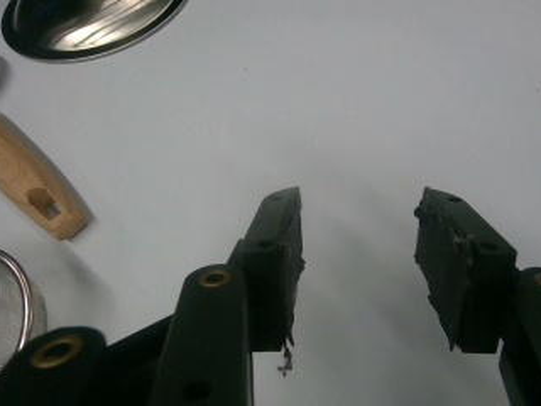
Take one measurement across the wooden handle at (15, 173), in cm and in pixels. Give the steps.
True span ≈ 2.9 cm
Endpoints: (0, 189), (38, 150)
Span in pixels = √((38 − 0)² + (189 − 150)²) = 54 px
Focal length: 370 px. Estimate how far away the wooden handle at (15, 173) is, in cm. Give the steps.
Depth = focal length × true span ÷ span in pixels = 370 × 2.9 ÷ 54 = 19.9 cm
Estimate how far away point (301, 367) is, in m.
0.148
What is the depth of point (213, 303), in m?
0.064
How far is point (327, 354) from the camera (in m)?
0.149
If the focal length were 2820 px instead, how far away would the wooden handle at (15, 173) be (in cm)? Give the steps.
Depth = focal length × true span ÷ span in pixels = 2820 × 2.9 ÷ 54 = 151.4 cm
